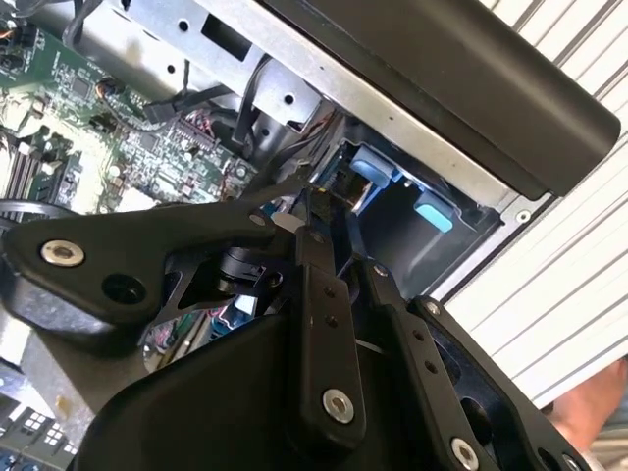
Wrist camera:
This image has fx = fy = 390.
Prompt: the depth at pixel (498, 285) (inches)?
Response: 13.6 inches

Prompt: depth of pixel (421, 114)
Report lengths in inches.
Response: 5.1 inches

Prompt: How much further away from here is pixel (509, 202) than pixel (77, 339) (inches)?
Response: 3.0 inches

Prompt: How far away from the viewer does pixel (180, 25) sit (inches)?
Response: 7.4 inches

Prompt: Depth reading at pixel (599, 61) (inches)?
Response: 10.3 inches

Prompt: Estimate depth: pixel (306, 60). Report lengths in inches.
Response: 4.9 inches

